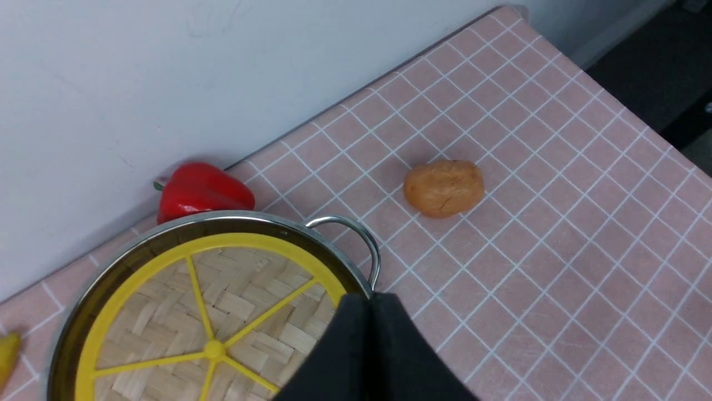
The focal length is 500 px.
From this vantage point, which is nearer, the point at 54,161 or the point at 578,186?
the point at 54,161

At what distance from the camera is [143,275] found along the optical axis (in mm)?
397

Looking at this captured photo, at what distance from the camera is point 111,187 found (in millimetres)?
456

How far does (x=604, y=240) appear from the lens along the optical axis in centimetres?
59.5

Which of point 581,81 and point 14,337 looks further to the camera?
point 581,81

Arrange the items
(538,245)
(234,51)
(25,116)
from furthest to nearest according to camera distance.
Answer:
(538,245) → (234,51) → (25,116)

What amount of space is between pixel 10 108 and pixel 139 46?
0.309 ft

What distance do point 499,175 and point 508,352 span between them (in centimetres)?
21.4

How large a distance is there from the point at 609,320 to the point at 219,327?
0.412 m

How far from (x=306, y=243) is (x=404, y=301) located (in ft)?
0.450

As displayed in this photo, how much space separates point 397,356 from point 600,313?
21.08 inches

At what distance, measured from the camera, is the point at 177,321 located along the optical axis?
1.276ft

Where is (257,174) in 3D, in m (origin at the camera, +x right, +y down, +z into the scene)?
(-0.111, -0.035, 0.550)

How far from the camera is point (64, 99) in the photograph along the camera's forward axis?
0.359 metres

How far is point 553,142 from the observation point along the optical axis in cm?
65.4

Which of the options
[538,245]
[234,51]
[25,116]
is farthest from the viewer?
[538,245]

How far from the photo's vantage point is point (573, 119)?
0.675 metres

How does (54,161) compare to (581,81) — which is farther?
(581,81)

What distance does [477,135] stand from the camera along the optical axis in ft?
2.092

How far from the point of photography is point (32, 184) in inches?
15.50

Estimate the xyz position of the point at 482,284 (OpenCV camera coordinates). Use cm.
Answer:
(13.3, 8.3, 54.0)

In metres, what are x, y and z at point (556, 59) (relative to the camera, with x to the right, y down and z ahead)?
(0.283, -0.210, 0.722)

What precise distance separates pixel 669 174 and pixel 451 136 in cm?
29.4
